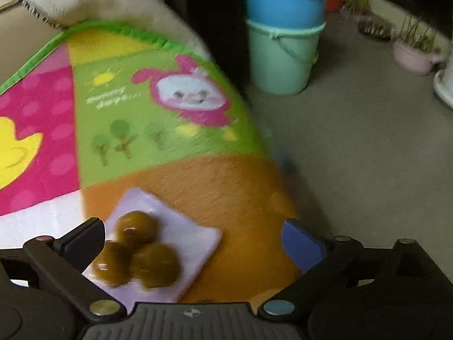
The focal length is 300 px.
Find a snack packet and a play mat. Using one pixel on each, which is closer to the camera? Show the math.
Snack packet: at (148, 254), depth ~ 15.5 cm
Play mat: at (30, 121), depth ~ 28.1 cm
Comparison: 15.5 < 28.1
Closer to the camera: snack packet
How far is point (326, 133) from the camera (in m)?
0.980
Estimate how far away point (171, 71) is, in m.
0.322
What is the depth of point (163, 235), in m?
0.175
